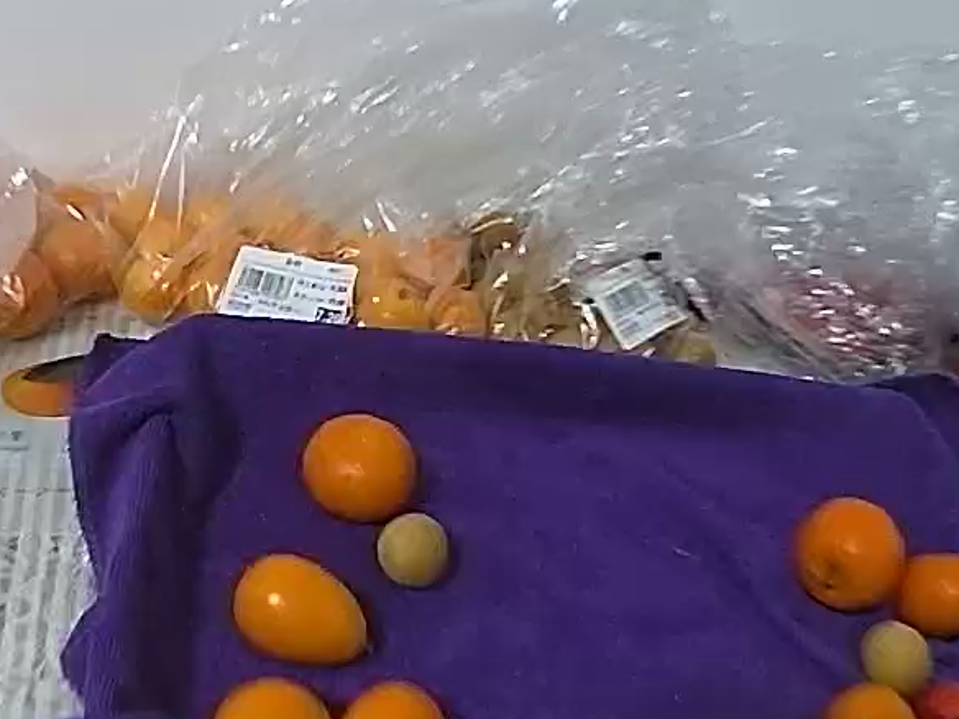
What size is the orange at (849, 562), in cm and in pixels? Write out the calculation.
Real size ≈ 4.3 cm
Endpoints: (849, 496), (849, 609)
Size in the image = 609 - 496 = 113 px
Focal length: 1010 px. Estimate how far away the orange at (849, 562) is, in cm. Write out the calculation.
Distance = focal length * real size / size in the image = 1010 * 4.3 / 113 = 38.4 cm
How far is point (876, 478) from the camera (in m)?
0.434
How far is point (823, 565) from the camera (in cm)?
36.4
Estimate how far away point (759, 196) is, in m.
0.487
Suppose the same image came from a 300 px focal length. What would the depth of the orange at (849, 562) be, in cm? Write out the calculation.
Distance = focal length * real size / size in the image = 300 * 4.3 / 113 = 11.4 cm
